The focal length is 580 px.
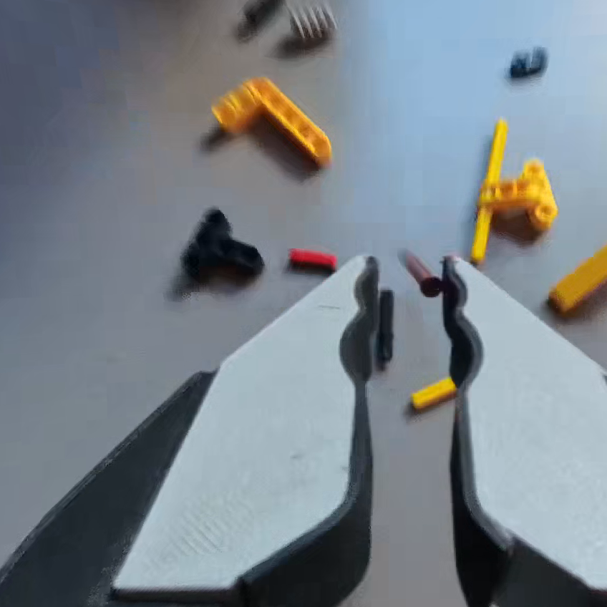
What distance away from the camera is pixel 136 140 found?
22.4 centimetres

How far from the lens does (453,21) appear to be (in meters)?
0.224

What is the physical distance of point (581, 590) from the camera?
0.190 feet

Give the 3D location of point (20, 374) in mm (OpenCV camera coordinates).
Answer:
(-82, 22, 198)

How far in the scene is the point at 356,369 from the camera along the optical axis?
0.352ft

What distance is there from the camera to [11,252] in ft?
0.702

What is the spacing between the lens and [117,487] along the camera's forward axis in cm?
8.1

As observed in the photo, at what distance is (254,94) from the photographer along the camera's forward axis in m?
0.215

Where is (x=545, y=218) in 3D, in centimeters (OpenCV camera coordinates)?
(8.3, -2.9, 18.2)

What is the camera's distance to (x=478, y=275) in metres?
0.119

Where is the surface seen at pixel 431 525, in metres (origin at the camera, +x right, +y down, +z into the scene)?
(0.039, 0.065, 0.162)

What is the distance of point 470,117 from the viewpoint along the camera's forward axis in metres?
0.208
